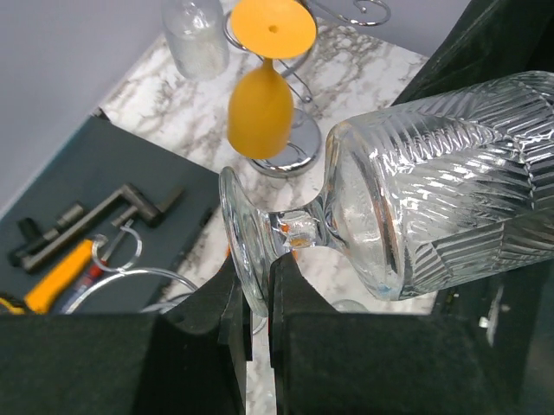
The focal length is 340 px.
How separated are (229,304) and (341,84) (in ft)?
2.265

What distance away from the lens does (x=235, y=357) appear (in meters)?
0.068

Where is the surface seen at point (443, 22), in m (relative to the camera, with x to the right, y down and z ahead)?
(0.330, -0.381, 0.676)

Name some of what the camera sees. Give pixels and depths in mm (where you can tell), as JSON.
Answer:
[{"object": "bowl", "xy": [424, 182], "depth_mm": 96}, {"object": "orange wine glass", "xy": [260, 104]}, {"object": "dark tool tray", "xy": [129, 169], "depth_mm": 572}]

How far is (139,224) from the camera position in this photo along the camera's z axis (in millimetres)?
531

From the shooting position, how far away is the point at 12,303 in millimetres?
480

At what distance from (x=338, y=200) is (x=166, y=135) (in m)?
0.602

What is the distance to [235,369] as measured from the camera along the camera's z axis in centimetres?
6.7

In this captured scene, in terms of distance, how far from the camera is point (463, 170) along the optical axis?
0.314 ft

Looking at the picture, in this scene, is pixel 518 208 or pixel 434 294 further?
pixel 434 294

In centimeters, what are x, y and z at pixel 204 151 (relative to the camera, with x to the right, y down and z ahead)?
(-14.1, -11.3, 63.6)

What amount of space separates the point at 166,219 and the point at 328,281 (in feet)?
0.909

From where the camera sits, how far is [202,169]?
571 mm

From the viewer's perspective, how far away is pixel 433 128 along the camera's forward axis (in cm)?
10.2

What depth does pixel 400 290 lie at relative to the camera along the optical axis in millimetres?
105

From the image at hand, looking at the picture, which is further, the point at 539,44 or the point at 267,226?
the point at 539,44

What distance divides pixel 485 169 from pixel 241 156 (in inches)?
22.03

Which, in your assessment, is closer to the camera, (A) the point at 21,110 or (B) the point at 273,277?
(B) the point at 273,277
